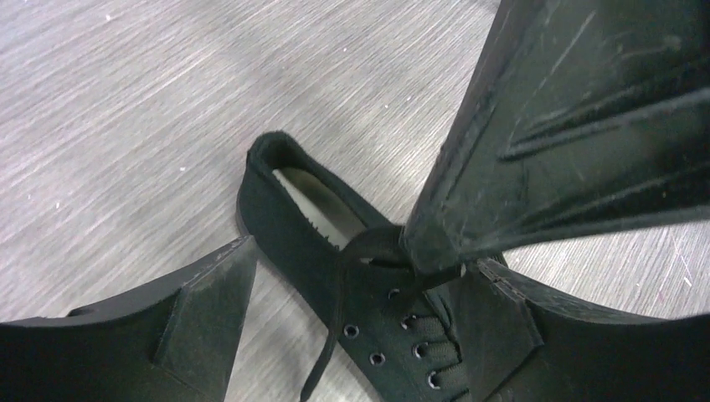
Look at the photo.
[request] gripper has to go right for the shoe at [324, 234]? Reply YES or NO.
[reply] NO.
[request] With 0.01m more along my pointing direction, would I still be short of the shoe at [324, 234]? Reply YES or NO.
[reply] YES.
